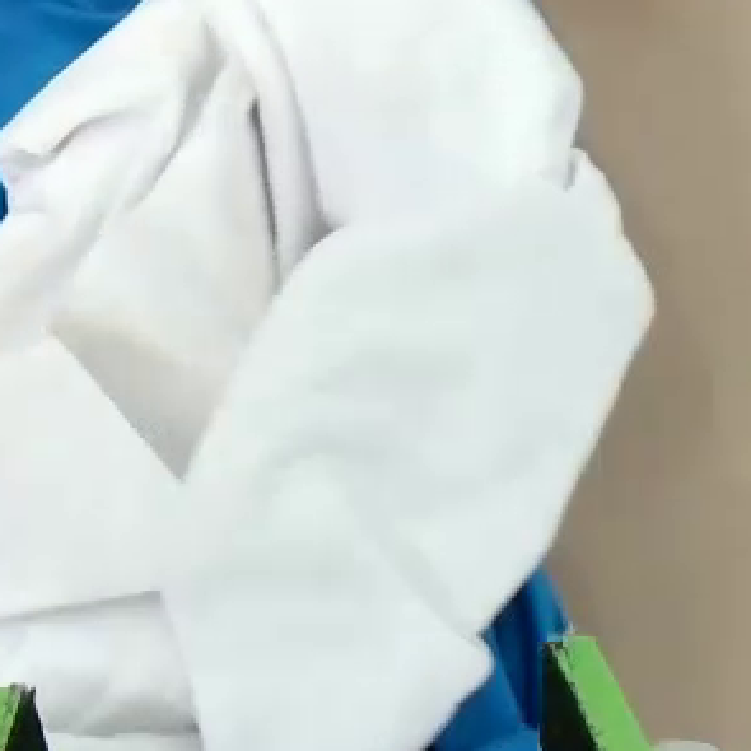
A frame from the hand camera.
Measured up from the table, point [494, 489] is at thirteen centimetres.
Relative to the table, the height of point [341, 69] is fifteen centimetres.
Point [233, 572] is fourteen centimetres above the table.
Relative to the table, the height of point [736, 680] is zero centimetres.
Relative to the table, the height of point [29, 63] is seven centimetres.
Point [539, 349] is fourteen centimetres above the table.
